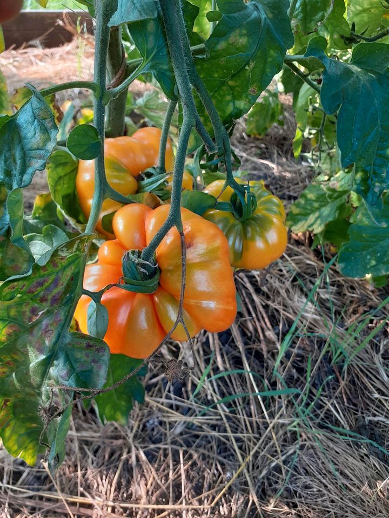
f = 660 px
**gripper aperture needed for the tomato calyx seen at x=139, y=273? No need to be exact. Reply in plain English.**
Close to 29 millimeters.

**width of the ribbed tomato seen at x=162, y=304? No need to be exact. Reply in plain English.**
I'd estimate 105 millimeters.

**Depth reading at the green stem seen at x=175, y=192? No need to be exact. Reply in plain English.**
Roughly 375 millimeters.

**Estimate the distance between the camera and the tomato calyx seen at x=139, y=273. No need to be exact. Reply in plain English.**
I'd estimate 394 millimeters.

**what depth is the ribbed tomato seen at x=162, y=304 at
No need to be exact. Reply in plain English.**
It's about 413 millimeters away.

